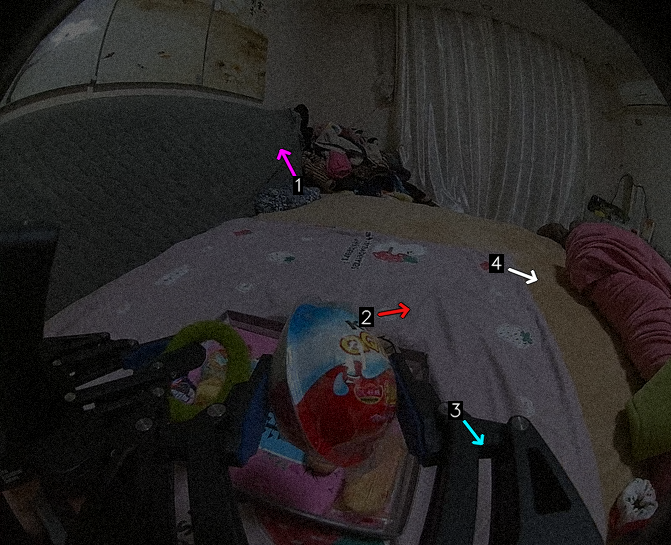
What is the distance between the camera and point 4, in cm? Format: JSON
{"estimate_cm": 58}
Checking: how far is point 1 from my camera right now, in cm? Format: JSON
{"estimate_cm": 132}
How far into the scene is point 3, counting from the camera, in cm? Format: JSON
{"estimate_cm": 6}
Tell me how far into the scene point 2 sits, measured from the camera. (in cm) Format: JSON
{"estimate_cm": 43}
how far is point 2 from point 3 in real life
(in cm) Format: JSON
{"estimate_cm": 38}
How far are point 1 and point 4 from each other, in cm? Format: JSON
{"estimate_cm": 140}
